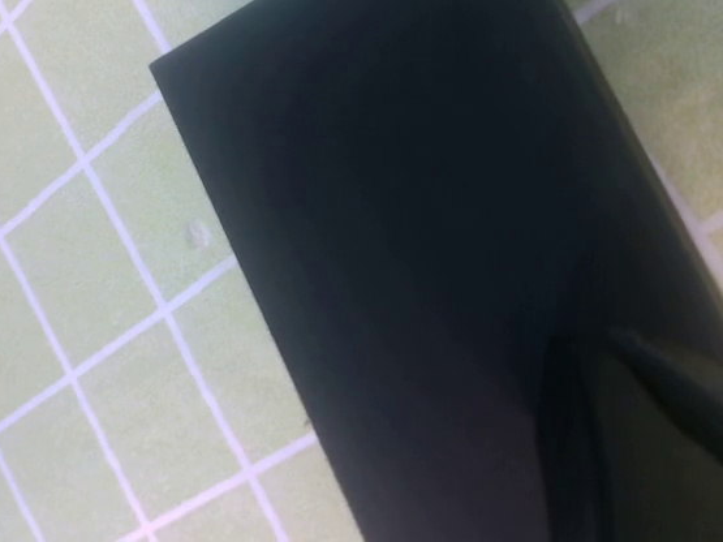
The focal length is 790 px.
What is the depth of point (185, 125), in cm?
15.6
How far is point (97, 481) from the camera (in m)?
0.226
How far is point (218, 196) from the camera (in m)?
0.154
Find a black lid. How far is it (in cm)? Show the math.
Pixel: (411, 177)
Endpoints: (271, 328), (638, 145)
Size in pixels = √((638 - 271)² + (328 - 145)²) = 410 px
Real size ≈ 7.1 cm
Distance = focal length × real size / size in pixels = 790 × 7.1 / 410 = 13.7 cm
